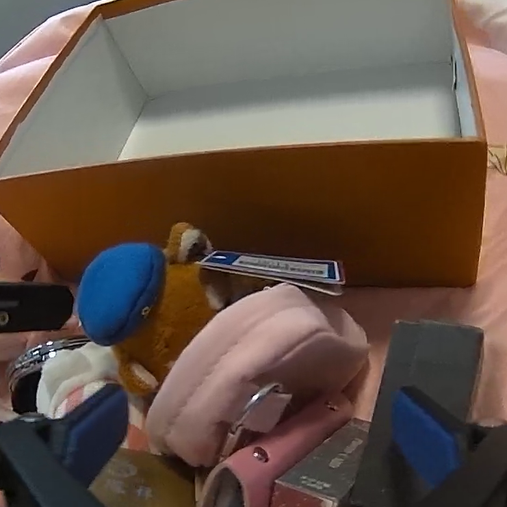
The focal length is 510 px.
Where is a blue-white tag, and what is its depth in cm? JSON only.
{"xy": [277, 269], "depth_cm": 20.9}
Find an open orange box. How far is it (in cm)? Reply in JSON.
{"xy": [270, 208], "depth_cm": 25.7}
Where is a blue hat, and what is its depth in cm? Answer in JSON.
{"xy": [120, 293], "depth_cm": 20.0}
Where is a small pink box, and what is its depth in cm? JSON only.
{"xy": [318, 482], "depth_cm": 17.7}
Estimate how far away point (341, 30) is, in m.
0.382
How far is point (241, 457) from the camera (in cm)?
18.4
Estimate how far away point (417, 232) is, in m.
0.248
